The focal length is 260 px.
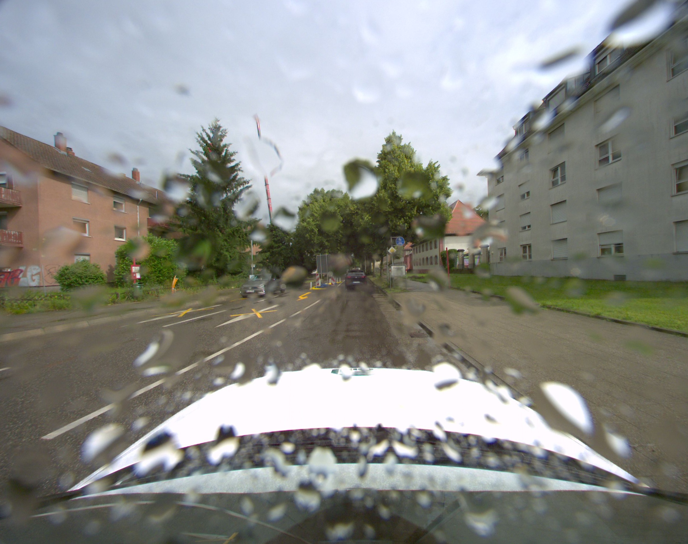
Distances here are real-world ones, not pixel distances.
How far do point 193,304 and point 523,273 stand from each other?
2582cm

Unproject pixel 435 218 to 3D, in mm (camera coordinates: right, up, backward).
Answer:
(5737, 3402, -16993)

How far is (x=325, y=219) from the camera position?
126 feet

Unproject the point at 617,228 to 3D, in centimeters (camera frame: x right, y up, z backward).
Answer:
(1542, 239, -1475)

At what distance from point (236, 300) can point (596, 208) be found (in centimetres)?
2254

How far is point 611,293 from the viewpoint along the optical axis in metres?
9.14

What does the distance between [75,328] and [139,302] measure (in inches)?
262

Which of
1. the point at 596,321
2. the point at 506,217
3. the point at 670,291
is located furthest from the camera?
the point at 506,217

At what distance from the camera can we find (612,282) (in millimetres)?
13225

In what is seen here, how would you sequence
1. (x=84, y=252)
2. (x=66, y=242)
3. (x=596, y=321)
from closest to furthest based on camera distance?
(x=596, y=321)
(x=66, y=242)
(x=84, y=252)

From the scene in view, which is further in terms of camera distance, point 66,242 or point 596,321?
point 66,242

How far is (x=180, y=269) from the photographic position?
23.8 meters

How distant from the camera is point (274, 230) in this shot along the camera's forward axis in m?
50.8

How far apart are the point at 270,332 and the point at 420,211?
14.1m

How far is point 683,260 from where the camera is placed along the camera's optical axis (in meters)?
11.8

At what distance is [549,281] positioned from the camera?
15.3 metres

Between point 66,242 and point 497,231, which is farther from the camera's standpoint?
point 497,231

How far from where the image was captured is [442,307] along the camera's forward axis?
9.32 meters

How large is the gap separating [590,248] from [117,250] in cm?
3532

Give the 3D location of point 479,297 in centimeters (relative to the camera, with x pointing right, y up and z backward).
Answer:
(584, -118, -1154)

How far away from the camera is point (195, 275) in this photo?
26962 mm

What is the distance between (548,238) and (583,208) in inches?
139

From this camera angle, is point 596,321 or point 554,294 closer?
point 596,321
